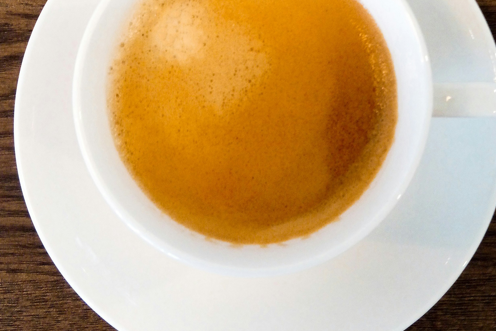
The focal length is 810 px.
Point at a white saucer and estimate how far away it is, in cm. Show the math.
Position in the image: (308, 295)
Edge pixels: (53, 261), (494, 48)
Span in pixels = √((494 − 53)² + (261 − 48)²) = 490 px
True span ≈ 13.8 cm
Distance from the camera = focal length × true span / span in pixels = 810 × 13.8 / 490 = 22.8 cm
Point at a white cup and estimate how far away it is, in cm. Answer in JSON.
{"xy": [403, 63], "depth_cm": 21.1}
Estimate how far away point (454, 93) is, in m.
0.197
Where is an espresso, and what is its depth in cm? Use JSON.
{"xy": [252, 97], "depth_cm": 22.2}
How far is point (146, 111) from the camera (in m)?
0.224
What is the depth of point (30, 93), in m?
0.226
